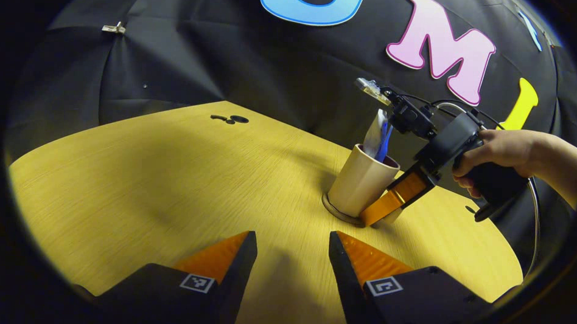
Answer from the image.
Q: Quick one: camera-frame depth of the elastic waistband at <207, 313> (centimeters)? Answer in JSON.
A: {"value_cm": null}
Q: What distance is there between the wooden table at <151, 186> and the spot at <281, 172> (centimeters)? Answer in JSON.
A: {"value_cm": 21.3}
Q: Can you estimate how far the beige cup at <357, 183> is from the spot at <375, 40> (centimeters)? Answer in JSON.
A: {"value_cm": 42.3}
